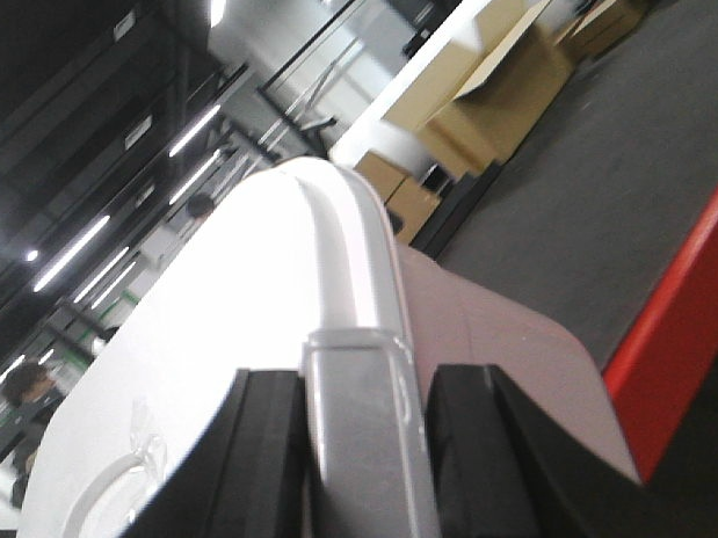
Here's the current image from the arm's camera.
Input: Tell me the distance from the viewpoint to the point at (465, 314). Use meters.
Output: 0.146 m
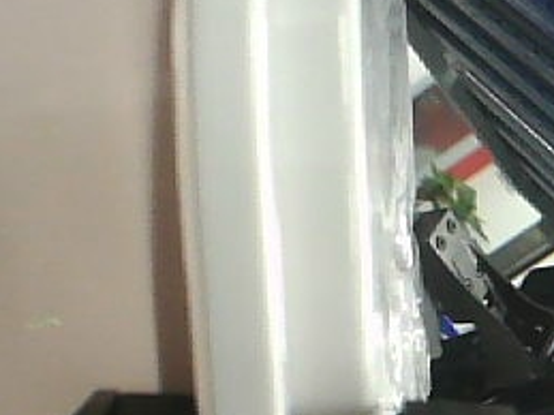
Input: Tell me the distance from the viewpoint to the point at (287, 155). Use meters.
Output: 0.102 m
